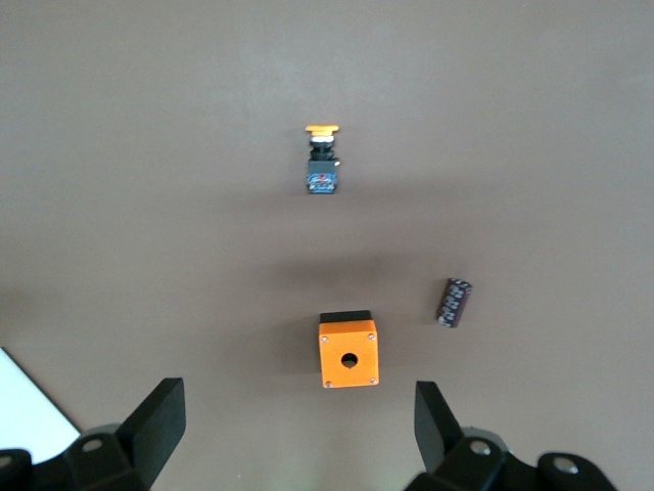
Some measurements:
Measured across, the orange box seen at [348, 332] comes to 0.07 m.
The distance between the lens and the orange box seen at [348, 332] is 0.50 m.
